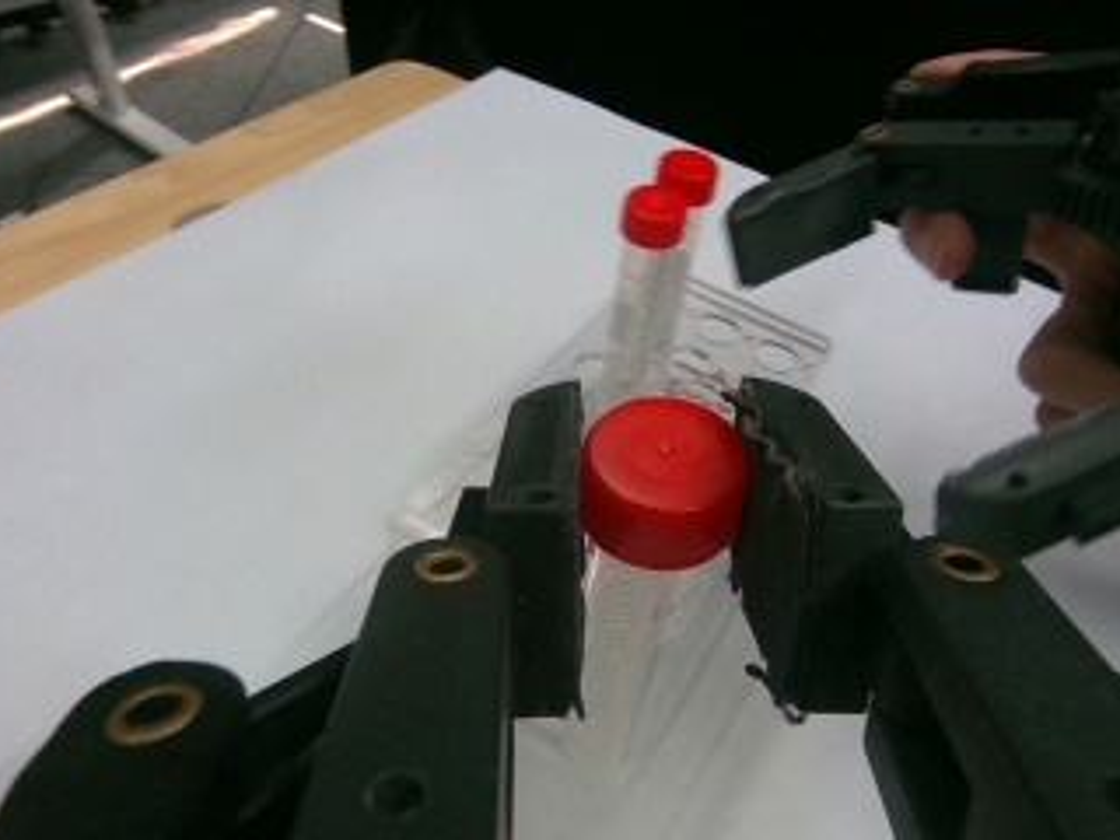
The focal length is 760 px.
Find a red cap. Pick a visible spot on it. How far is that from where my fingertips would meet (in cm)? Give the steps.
Where the fingertips would meet: pixel (652, 472), depth ≈ 11.4 cm
Red cap: pixel (663, 449), depth ≈ 8.6 cm
Ahead = object depth - fingertip depth = 8.6 - 11.4 = -2.8 cm
Right of the fingertips ≈ -0.1 cm
Down from the fingertips ≈ -0.4 cm
Distance = √(ahead² + right² + down²) = √((-2.8)² + (-0.1)² + (-0.4)²) = 2.8 cm
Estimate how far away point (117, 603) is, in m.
0.263
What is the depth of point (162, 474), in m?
0.301
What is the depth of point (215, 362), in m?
0.344
